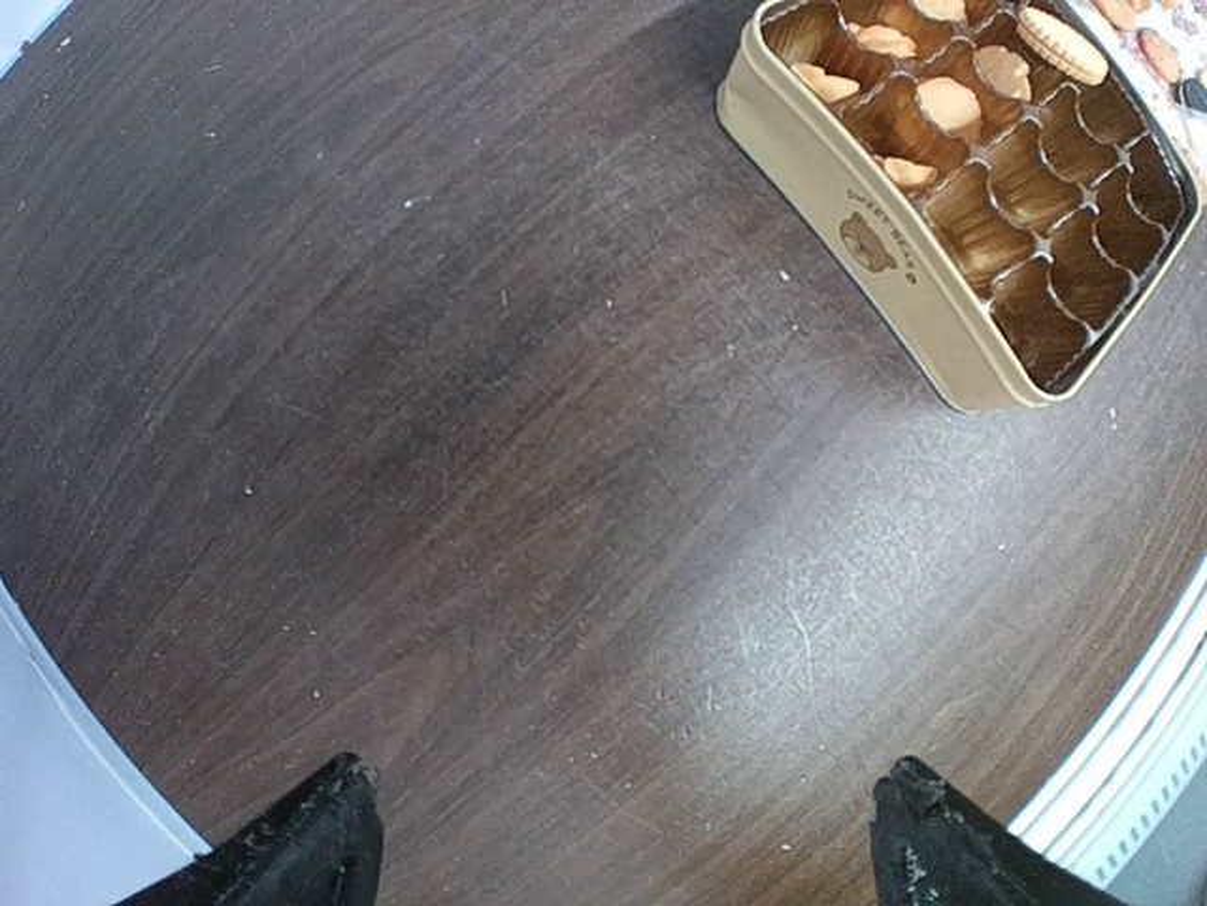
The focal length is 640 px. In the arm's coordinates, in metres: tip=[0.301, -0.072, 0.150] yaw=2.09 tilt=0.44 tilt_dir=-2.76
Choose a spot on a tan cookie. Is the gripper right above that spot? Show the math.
Tan cookie: pixel (1004, 70)
Spot straight below the gripper: (602, 617)
Error right in the image ≈ 0.171 m
Error up in the image ≈ 0.228 m
Image right, in the arm's axes = (cos(yaw), sin(yaw)) = (cos(2.09), sin(2.09)) = (-0.496, 0.868)
Image up, in the arm's axes = (-sin(yaw), cos(yaw)) = (-0.868, -0.496)
Move = error right × image right + error up × image up = 0.171 × (-0.496, 0.868) + 0.228 × (-0.868, -0.496) = (-0.283, 0.035) m
Goal = tip + move = (0.301, -0.072) + (-0.283, 0.035) = (0.018, -0.037) m
Distance to move = √((-0.283)² + 0.035²) = 0.285 m
Lined up (within 0.02 m)? 0.285 ≥ 0.02, so no
